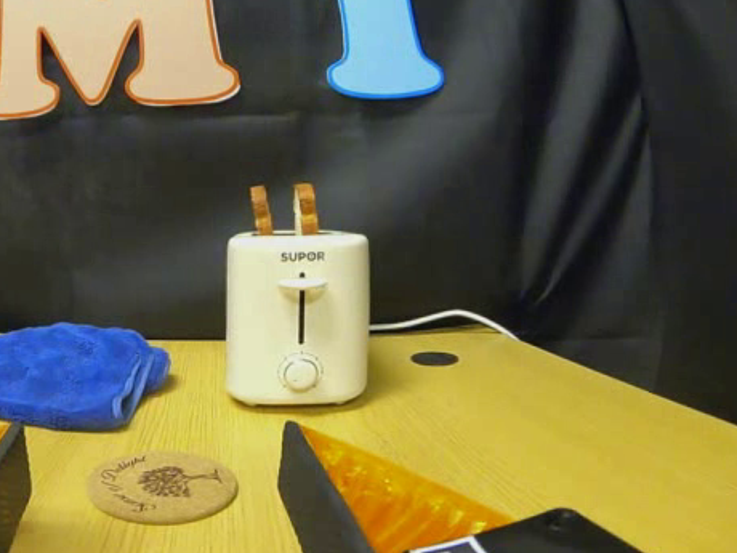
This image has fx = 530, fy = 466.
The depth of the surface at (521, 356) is 0.65 m.
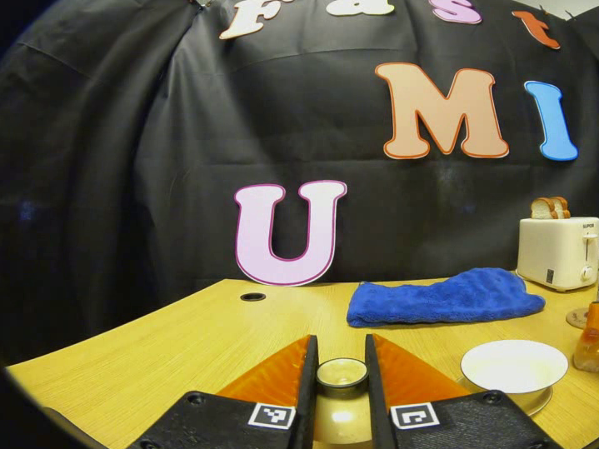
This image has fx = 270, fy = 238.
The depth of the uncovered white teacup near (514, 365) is 0.13 m.
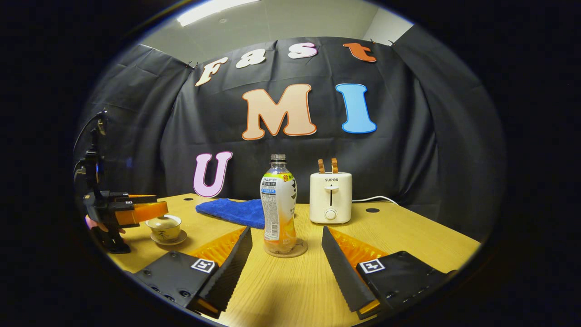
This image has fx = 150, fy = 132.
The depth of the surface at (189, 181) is 0.85 m.
